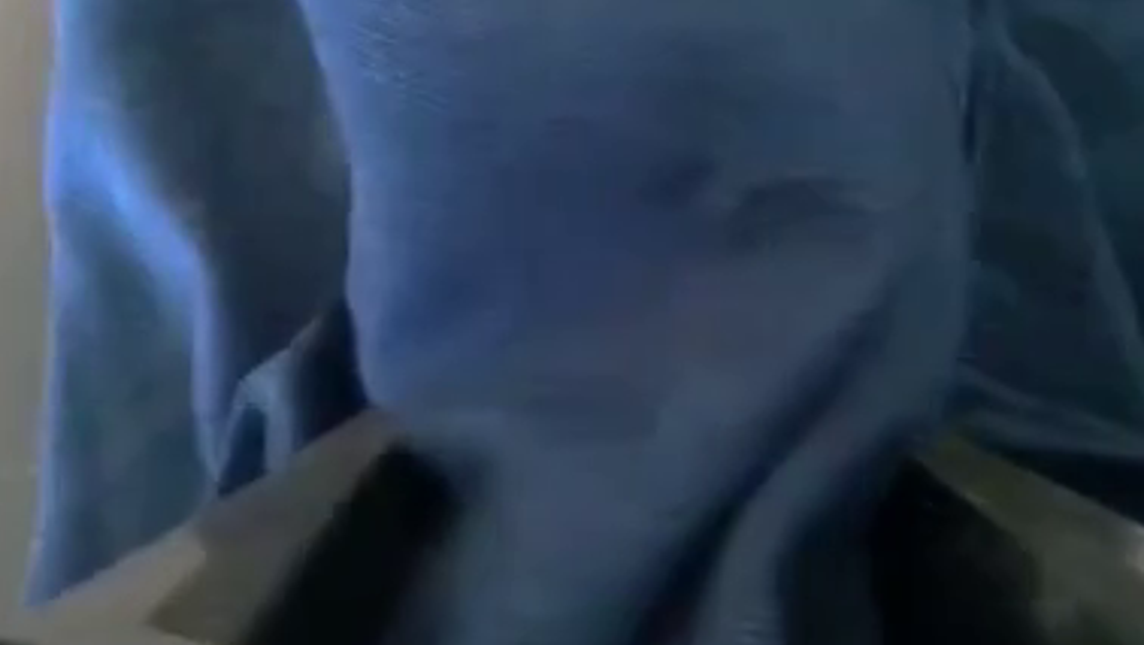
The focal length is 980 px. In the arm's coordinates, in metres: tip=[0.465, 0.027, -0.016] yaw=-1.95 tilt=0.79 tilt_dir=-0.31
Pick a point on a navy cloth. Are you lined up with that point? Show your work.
Navy cloth: pixel (634, 183)
Spot straight below the gripper: (643, 454)
Offset right in the picture ~ 0.000 m
Offset up in the picture ~ 0.018 m
Picture right, in the arm's axes = (cos(yaw), sin(yaw)) = (cos(-1.95), sin(-1.95)) = (-0.370, -0.929)
Picture up, in the arm's axes = (-sin(yaw), cos(yaw)) = (0.929, -0.370)
Move = offset right * picture right + offset up * picture up = 0.000 * (-0.370, -0.929) + 0.018 * (0.929, -0.370) = (0.017, -0.007) m
Target = tip + move = (0.465, 0.027) + (0.017, -0.007) = (0.482, 0.020) m
Length of the move = sqrt(0.017**2 + (-0.007)**2) = 0.018 m
Lined up (within 0.02 m)? 0.018 < 0.02, so yes
